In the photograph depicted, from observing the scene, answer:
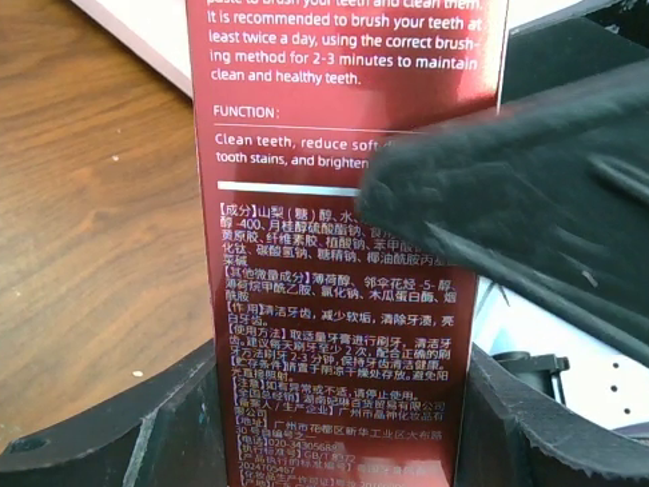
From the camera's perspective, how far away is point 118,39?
38.6cm

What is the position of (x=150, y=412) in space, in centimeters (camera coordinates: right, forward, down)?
(-2.9, 8.8, 2.8)

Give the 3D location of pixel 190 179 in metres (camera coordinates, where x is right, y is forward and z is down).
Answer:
(-0.098, 0.393, -0.047)

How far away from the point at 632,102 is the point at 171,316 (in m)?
0.32

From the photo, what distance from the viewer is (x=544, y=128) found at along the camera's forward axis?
0.241ft

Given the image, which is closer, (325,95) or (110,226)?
(325,95)

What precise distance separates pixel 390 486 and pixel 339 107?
0.09 metres

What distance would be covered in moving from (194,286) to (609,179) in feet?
1.06

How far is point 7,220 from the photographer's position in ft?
0.96

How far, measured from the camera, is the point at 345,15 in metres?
0.09

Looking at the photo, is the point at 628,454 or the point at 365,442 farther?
the point at 365,442

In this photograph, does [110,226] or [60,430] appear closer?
[60,430]

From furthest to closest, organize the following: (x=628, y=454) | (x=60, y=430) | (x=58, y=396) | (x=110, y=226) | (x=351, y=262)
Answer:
(x=110, y=226) → (x=58, y=396) → (x=351, y=262) → (x=60, y=430) → (x=628, y=454)

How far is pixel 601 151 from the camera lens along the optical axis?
2.92 inches

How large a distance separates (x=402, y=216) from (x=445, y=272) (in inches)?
1.06

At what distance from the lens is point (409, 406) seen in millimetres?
113

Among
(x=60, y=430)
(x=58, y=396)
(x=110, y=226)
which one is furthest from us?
(x=110, y=226)

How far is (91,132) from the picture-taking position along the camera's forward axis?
1.141 ft

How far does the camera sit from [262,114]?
0.10 meters

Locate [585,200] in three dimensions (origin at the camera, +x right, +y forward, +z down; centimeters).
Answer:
(4.0, 7.7, -0.7)

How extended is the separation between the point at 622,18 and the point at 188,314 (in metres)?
0.30

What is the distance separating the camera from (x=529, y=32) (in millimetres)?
124
